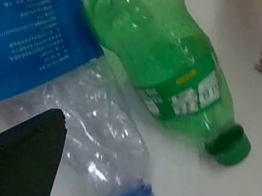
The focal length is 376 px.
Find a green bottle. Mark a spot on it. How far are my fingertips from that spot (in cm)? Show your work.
Where the fingertips would meet: at (170, 119), depth ≈ 14.9 cm
Green bottle: at (162, 69), depth ≈ 22.4 cm
Ahead = object depth − fingertip depth = 22.4 − 14.9 = 7.5 cm
Right of the fingertips ≈ -0.8 cm
Down from the fingertips ≈ -2.0 cm
Total distance = √(ahead² + right² + down²) = √(7.5² + (-0.8)² + (-2.0)²) = 7.8 cm
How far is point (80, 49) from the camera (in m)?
0.232
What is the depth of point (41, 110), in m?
0.239
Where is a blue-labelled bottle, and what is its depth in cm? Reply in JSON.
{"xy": [13, 26], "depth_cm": 19.6}
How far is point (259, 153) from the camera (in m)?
0.311
